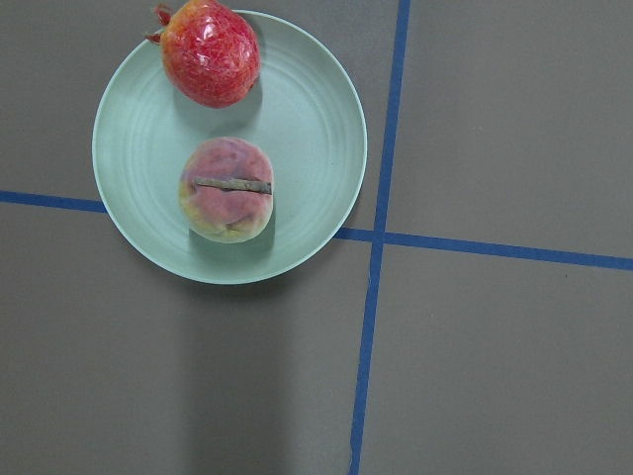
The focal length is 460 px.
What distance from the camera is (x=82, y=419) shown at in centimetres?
40.5

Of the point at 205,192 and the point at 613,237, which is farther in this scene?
the point at 613,237

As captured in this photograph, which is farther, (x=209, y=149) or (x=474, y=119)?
(x=474, y=119)

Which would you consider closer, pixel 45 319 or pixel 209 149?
pixel 209 149

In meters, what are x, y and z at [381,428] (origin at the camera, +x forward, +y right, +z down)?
(0.401, 0.057, 0.170)

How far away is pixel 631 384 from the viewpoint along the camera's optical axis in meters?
0.397

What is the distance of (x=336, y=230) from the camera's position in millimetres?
376

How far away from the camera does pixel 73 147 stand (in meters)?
0.412

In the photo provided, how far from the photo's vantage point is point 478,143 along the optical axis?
1.331ft

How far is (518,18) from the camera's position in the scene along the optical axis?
408mm

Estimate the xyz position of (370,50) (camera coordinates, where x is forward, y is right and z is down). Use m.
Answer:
(0.410, 0.048, -0.166)

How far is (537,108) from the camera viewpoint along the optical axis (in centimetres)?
40.6

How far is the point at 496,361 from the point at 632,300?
132 mm

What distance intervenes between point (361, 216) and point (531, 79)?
195mm

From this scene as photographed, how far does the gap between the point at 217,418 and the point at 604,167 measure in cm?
40.9

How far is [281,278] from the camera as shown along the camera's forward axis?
15.98 inches

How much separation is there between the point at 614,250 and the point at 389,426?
9.90 inches

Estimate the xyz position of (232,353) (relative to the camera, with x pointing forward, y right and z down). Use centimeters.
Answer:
(40.5, -7.4, 10.5)

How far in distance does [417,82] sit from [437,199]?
0.106m

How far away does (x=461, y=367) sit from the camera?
0.401 meters

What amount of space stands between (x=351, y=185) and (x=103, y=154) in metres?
0.212
